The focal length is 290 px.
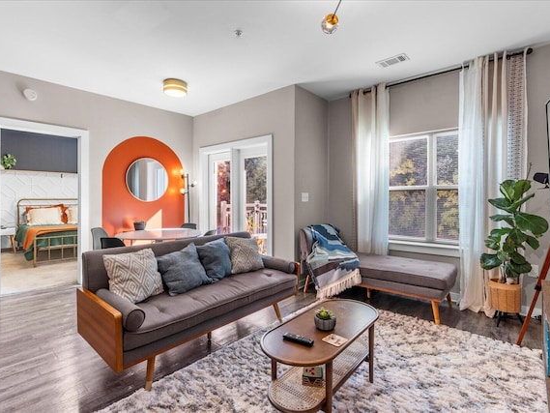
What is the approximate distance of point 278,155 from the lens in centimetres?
416

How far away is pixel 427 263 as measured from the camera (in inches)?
139

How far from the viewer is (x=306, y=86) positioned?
13.4ft

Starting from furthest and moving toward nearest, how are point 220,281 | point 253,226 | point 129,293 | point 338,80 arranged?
1. point 253,226
2. point 338,80
3. point 220,281
4. point 129,293

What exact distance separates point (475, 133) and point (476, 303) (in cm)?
189

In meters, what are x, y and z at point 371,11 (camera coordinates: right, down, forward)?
(0.80, -1.61, 2.42)

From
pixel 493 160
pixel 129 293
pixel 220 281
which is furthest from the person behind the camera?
pixel 493 160

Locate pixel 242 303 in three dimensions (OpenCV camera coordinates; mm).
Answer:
(-286, 831, 2496)

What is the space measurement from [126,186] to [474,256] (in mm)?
4983

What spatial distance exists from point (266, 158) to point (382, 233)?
2064mm

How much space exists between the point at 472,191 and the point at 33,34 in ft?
15.8

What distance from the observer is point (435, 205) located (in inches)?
153

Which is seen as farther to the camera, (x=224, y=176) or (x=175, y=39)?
(x=224, y=176)

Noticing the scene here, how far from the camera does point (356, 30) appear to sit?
2.71 meters

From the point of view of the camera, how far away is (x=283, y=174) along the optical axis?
4.12 m

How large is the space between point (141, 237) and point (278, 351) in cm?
266

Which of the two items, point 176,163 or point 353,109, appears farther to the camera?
point 176,163

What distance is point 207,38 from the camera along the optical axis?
2819 millimetres

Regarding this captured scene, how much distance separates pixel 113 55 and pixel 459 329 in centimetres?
455

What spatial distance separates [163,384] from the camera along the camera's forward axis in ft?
6.33

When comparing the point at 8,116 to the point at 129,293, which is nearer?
the point at 129,293

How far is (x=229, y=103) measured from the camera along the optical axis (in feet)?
15.8

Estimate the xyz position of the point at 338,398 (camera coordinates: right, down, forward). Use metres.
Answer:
(0.40, 1.20, 1.84)
